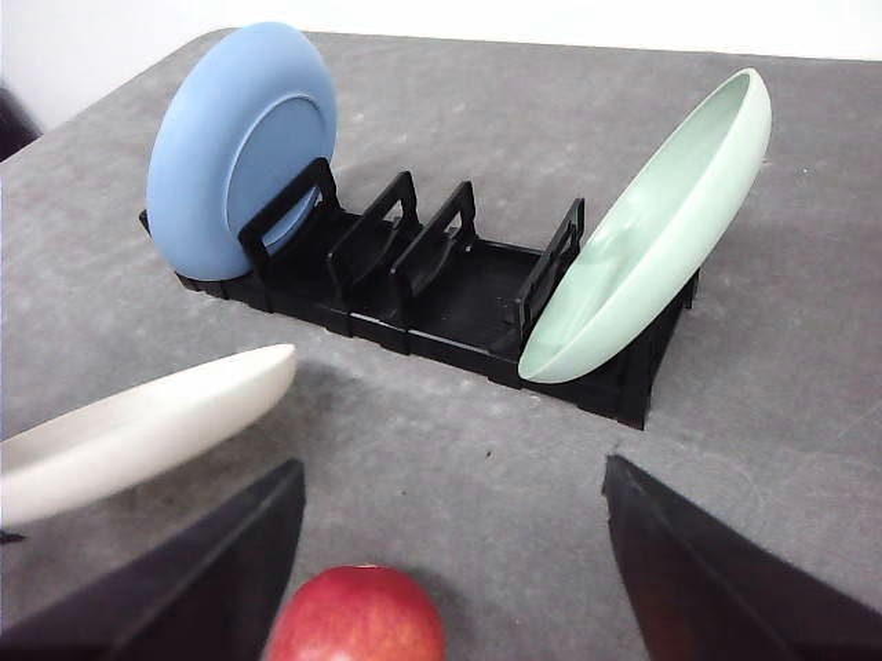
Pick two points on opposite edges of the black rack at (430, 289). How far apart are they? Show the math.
True span ~ 12.9 cm
Opposite edges: (415, 353), (468, 182)
Span in pixels = sqrt((468 - 415)**2 + (353 - 182)**2) = 179 px
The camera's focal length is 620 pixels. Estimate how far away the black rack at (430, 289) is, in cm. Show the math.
Distance from the camera = focal length * true span / span in pixels = 620 * 12.9 / 179 = 44.7 cm
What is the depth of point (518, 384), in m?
0.405
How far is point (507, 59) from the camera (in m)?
0.734
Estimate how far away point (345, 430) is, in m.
0.411
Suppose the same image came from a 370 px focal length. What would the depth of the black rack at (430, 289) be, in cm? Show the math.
Distance from the camera = focal length * true span / span in pixels = 370 * 12.9 / 179 = 26.7 cm
